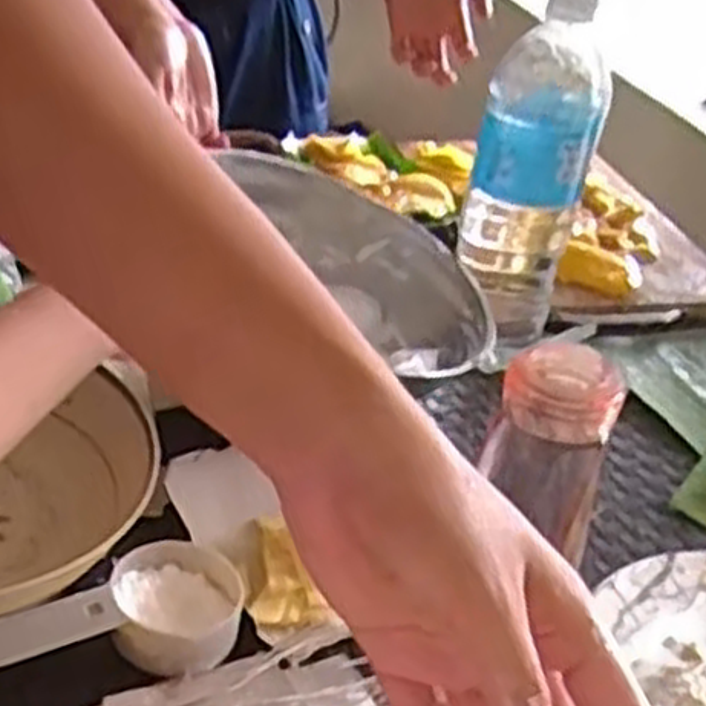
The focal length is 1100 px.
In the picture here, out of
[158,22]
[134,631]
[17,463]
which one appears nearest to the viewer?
[134,631]

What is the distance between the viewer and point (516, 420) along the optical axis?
481mm

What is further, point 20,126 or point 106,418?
point 106,418

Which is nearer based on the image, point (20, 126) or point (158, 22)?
point (20, 126)

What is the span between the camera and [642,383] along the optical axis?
879 millimetres

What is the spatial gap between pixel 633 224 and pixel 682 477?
13.62 inches

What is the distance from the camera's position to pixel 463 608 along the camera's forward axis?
30.6 centimetres

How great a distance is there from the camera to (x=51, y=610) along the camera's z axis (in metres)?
0.528

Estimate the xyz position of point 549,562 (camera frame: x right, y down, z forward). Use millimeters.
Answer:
(57, 62, 331)

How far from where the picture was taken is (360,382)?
0.324 metres

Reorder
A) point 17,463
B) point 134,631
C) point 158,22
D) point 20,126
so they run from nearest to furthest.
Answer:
point 20,126
point 134,631
point 17,463
point 158,22

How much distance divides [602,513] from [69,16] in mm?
501

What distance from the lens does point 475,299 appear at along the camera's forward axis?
81.2 cm

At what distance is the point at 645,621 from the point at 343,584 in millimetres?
341

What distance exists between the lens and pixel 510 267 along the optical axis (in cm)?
83.6

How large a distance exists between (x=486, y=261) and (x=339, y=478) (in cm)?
54.1

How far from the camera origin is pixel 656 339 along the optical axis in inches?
36.93

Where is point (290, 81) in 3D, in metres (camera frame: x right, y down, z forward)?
(-0.071, -0.282, 1.222)

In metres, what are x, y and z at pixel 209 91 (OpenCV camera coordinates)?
(-0.110, -0.193, 0.854)

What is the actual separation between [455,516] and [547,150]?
518 mm

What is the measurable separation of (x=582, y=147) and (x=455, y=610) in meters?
0.536

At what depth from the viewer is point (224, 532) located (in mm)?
652
